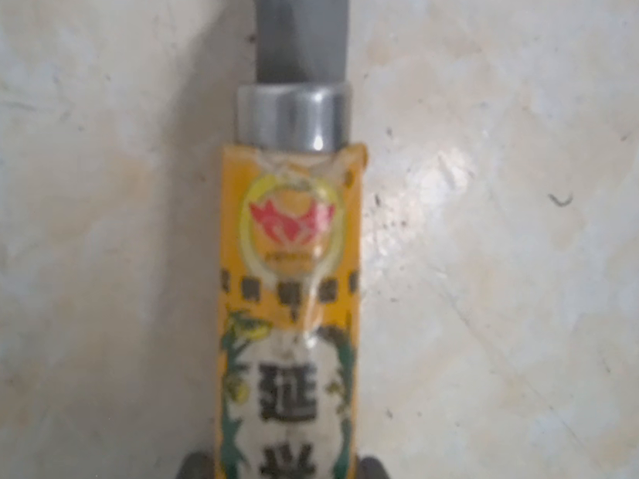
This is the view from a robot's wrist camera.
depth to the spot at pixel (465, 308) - 11cm
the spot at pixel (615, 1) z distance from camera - 10cm
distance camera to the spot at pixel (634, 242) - 12cm
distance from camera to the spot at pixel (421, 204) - 10cm
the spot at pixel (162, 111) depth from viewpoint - 8cm
